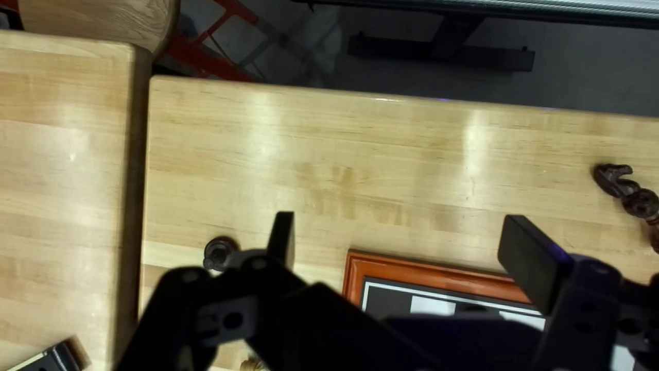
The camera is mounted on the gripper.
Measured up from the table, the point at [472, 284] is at 16 mm.
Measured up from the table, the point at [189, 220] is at 0 mm.
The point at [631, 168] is 19 mm above the table.
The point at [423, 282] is 15 mm above the table.
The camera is 376 mm above the table.
